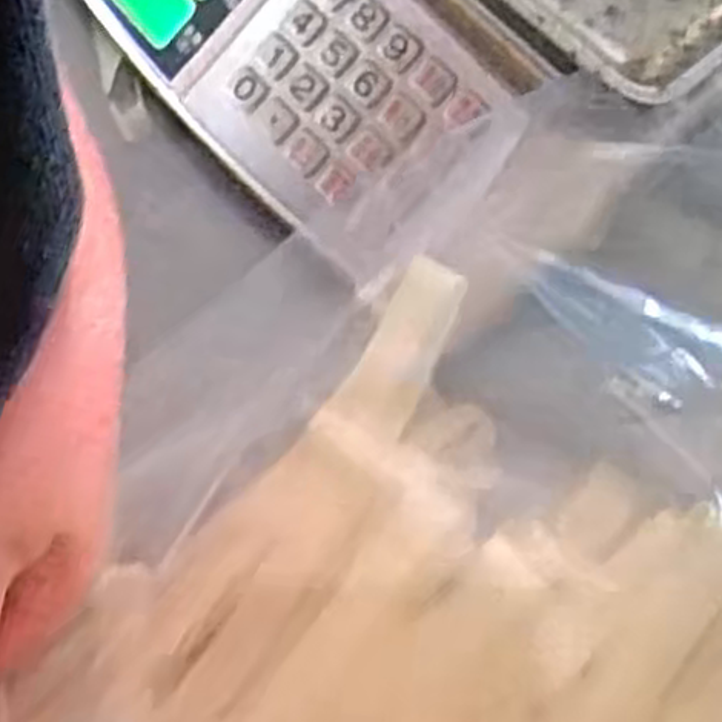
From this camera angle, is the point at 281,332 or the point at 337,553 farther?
the point at 281,332

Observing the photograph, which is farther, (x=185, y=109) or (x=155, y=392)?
(x=185, y=109)

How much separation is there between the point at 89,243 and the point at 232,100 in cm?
21.7

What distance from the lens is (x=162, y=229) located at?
1.665 feet

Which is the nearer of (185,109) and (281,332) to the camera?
(281,332)

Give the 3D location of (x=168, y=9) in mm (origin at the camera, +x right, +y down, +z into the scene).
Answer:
(-88, -161, 528)

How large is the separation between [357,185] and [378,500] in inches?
6.68

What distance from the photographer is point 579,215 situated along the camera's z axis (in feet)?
1.488

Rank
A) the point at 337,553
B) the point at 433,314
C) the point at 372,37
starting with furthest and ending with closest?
1. the point at 372,37
2. the point at 433,314
3. the point at 337,553

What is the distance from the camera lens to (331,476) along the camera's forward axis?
1.227 ft

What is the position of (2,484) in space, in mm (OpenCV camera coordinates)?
(-96, 33, 322)

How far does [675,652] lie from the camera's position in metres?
0.375

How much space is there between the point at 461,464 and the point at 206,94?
19.8 cm

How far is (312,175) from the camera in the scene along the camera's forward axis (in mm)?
502

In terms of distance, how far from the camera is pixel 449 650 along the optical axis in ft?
1.205

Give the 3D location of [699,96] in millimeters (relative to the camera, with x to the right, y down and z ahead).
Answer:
(131, -103, 465)

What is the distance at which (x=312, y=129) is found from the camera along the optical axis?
502 mm

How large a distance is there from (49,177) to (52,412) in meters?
0.107

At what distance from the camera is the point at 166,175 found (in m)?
0.536

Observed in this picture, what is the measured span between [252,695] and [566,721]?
0.298ft

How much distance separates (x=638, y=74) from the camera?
1.428ft

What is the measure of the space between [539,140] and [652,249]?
0.063 metres

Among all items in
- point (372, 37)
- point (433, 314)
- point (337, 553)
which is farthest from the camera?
point (372, 37)
